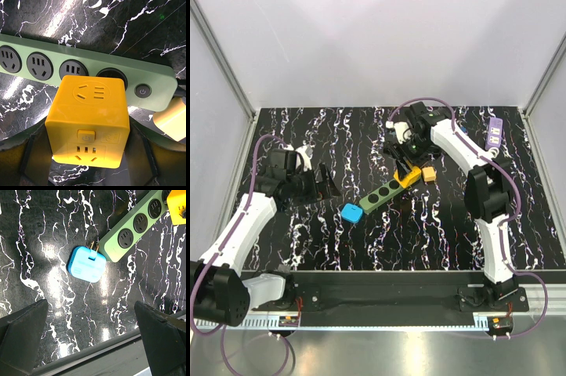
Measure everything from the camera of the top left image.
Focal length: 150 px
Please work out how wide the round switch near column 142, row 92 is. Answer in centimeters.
1.7cm

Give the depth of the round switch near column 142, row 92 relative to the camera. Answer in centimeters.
16.3cm

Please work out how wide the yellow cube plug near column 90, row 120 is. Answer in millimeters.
56mm

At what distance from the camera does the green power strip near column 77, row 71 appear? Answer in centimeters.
17.3cm

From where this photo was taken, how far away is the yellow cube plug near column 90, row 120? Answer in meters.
0.102m

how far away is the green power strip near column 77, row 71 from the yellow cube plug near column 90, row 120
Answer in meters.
0.085m

